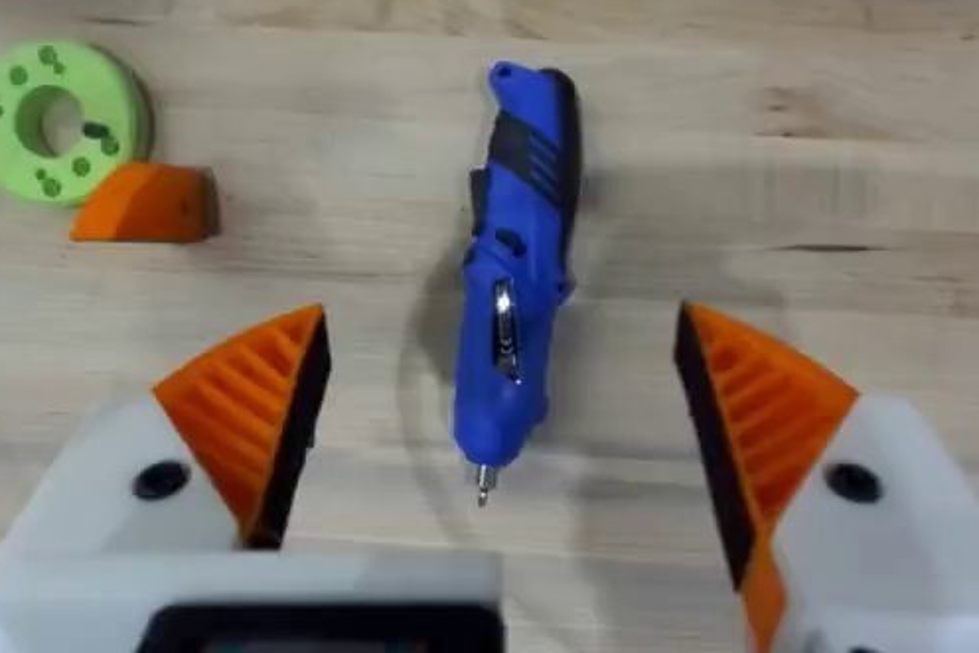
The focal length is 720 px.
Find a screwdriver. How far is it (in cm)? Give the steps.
Position in the image: (510, 279)
Edge pixels: (501, 466), (533, 70)
Apparent size = √((533 - 501)² + (466 - 70)²) = 397 px
Actual size ≈ 19.7 cm
Distance = focal length · actual size / apparent size = 720 · 19.7 / 397 = 35.7 cm
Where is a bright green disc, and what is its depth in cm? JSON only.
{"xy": [56, 121], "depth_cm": 39.6}
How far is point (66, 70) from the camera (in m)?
0.38
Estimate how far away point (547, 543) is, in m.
0.40
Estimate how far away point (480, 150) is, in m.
0.39
